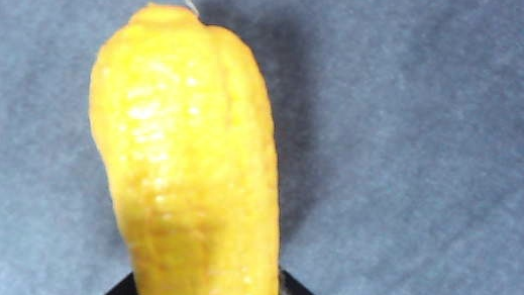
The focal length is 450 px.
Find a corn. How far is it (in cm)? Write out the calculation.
Location: (188, 243)
Edge pixels: (119, 229), (277, 212)
Size in the image = √((277 − 119)² + (229 − 212)²) = 159 px
True size ≈ 3.7 cm
Distance = focal length × true size ÷ size in the image = 450 × 3.7 ÷ 159 = 10.5 cm
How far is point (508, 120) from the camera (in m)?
0.132
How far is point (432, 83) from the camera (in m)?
0.130
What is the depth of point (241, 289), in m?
0.102
